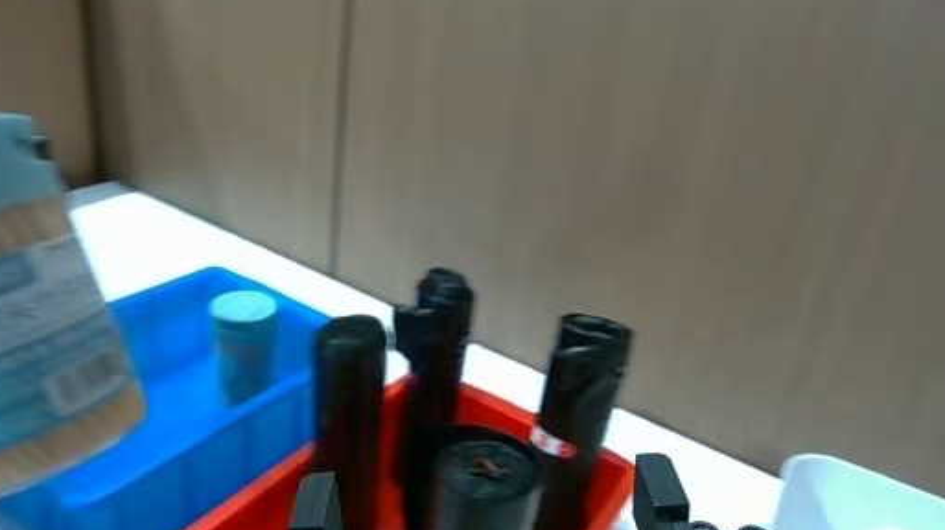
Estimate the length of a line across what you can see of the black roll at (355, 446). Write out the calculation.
Real size ≈ 3.5 cm
Endpoints: (315, 446), (380, 446)
Apparent size = 380 − 315 = 65 px
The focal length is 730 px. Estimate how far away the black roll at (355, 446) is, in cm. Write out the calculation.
Depth = focal length × real size ÷ apparent size = 730 × 3.5 ÷ 65 = 39.3 cm
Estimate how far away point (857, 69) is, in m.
0.471
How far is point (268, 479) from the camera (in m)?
0.407
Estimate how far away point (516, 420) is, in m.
0.494
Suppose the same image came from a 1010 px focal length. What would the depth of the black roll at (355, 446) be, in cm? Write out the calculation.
Depth = focal length × real size ÷ apparent size = 1010 × 3.5 ÷ 65 = 54.4 cm
